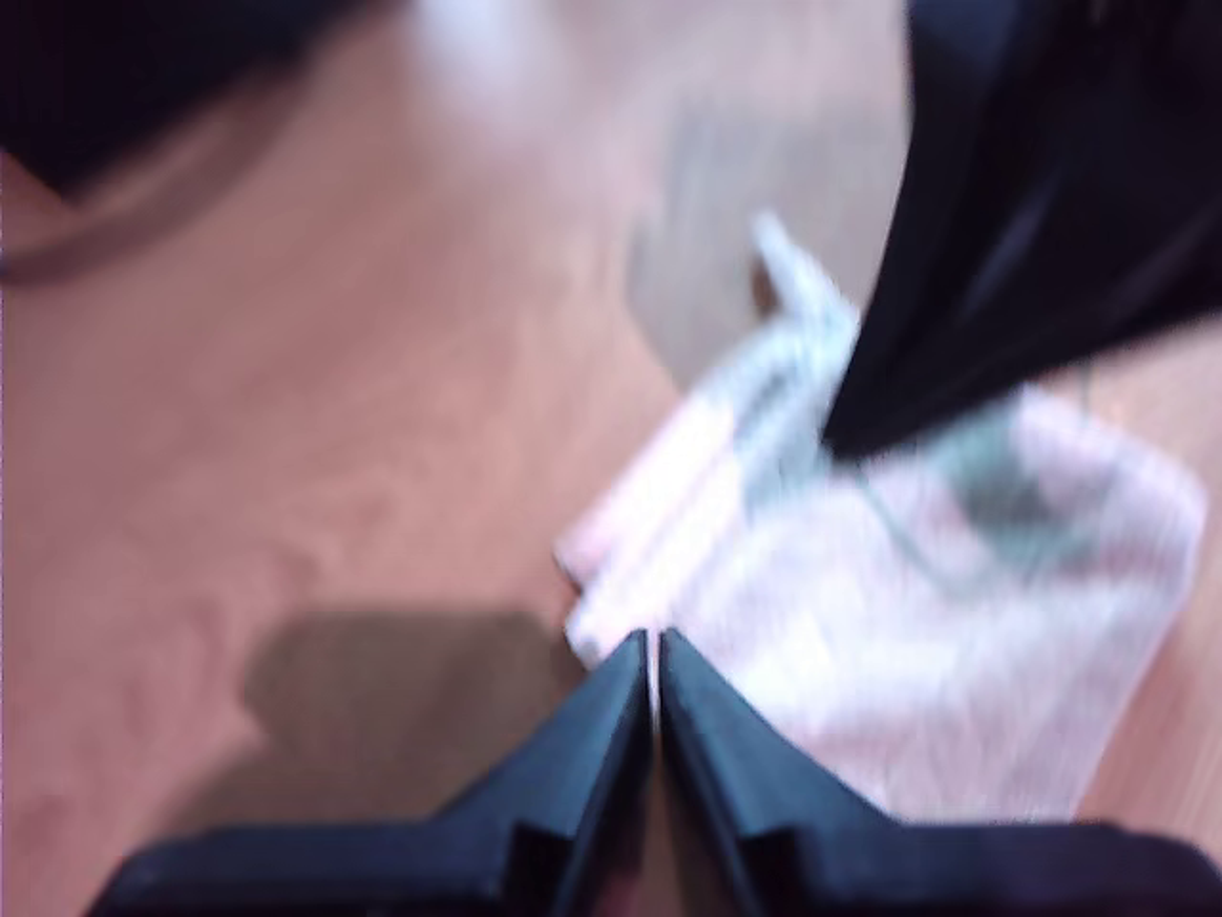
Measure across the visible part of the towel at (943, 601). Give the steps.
True span ≈ 15.7 cm
Edge pixels: (661, 430), (1121, 710)
Span in the image = √((1121 - 661)² + (710 - 430)²) = 539 px
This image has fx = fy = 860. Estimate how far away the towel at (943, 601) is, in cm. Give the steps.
Distance = focal length · true span / span in the image = 860 · 15.7 / 539 = 25.1 cm
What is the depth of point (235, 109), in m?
0.35
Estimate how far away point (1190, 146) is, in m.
0.13
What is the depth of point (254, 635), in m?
0.25
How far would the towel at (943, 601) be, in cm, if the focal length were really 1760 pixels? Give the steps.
Distance = focal length · true span / span in the image = 1760 · 15.7 / 539 = 51.3 cm
